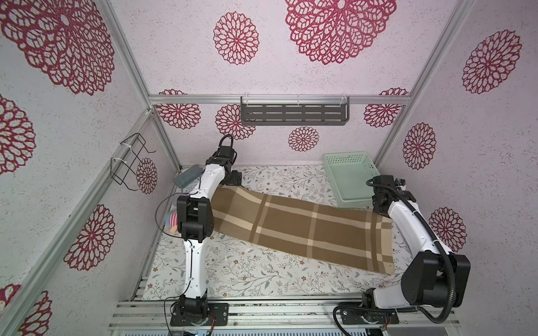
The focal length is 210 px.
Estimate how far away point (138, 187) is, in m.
0.915
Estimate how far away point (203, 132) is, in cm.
109.8
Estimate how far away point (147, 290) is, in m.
0.812
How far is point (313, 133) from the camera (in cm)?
112.6
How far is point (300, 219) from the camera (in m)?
1.007
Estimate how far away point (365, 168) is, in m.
1.207
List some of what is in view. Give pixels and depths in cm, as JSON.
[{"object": "grey blue eraser block", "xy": [186, 177], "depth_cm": 114.7}]
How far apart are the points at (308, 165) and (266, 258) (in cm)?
61.5
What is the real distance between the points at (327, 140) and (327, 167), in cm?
15.1
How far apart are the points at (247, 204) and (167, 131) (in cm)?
57.2
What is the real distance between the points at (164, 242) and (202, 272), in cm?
37.7
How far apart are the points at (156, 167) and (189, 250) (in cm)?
60.7
